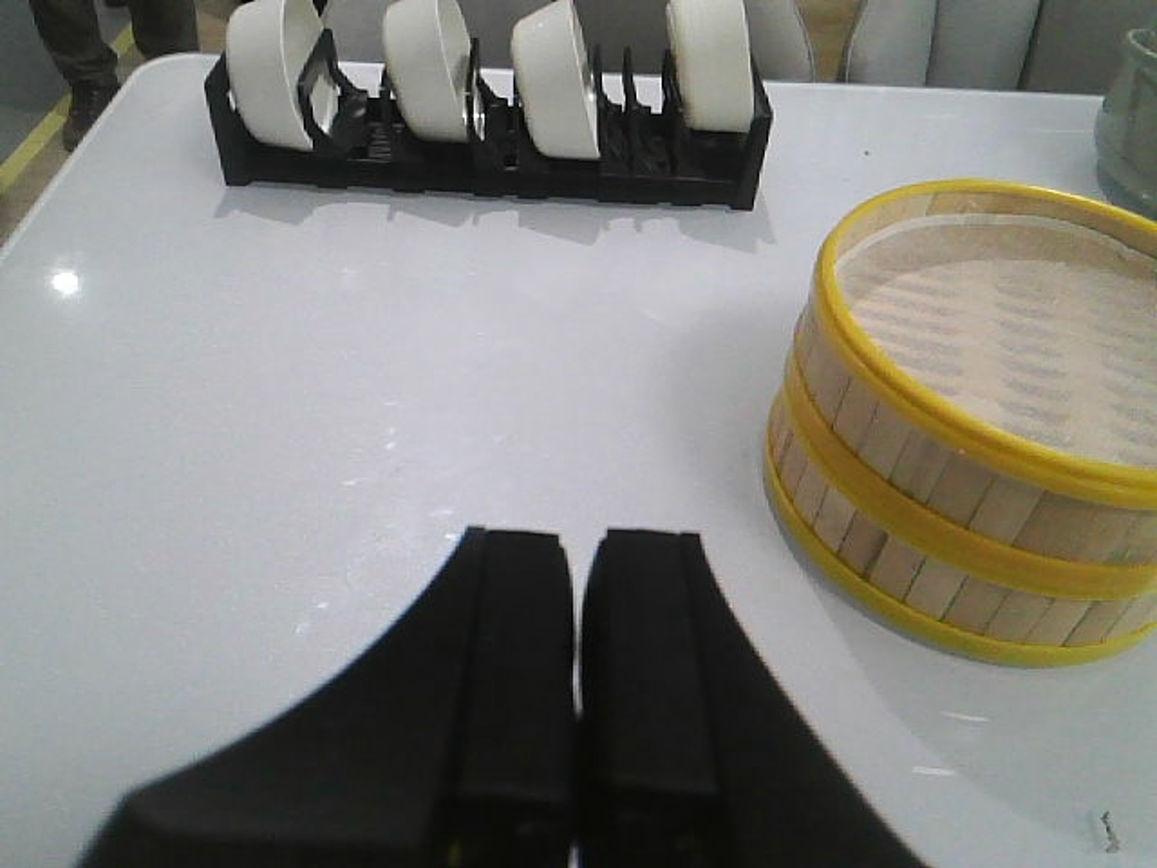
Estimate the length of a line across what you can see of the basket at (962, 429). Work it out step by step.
Physical span ≈ 23.1 cm
Edge pixels: (960, 181), (960, 651)
Span in pixels = 651 − 181 = 470 px
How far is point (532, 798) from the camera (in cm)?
7.1
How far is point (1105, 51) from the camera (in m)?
0.94
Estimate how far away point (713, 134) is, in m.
0.68
